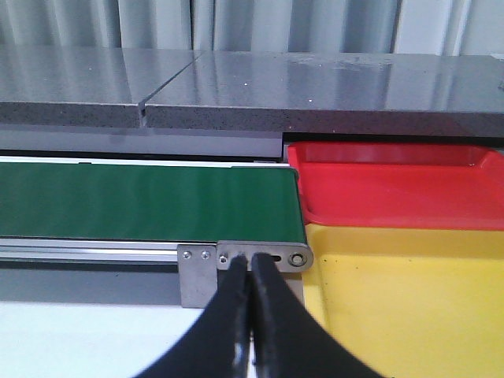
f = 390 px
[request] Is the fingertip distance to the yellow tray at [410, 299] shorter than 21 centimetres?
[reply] No
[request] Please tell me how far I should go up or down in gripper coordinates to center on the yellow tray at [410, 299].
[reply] Down by 15.9 centimetres
